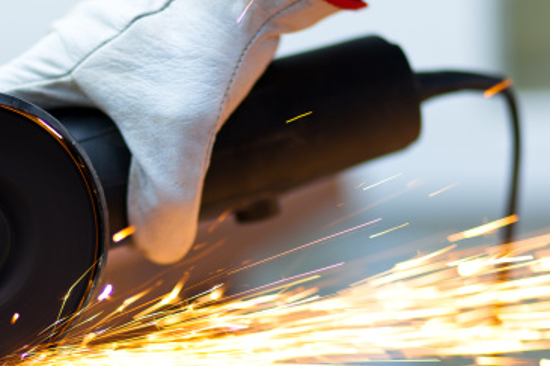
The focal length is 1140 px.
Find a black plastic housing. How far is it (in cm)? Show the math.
Pixel: (268, 133)
Edge pixels: (100, 175), (416, 91)
Span in pixels = sqrt((416 - 100)^2 + (175 - 91)^2) = 327 px
True span ≈ 16.0 cm
Depth = focal length * true span / span in pixels = 1140 * 16.0 / 327 = 55.8 cm
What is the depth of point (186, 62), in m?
0.532
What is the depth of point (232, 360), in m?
0.594
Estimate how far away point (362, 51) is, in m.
0.570
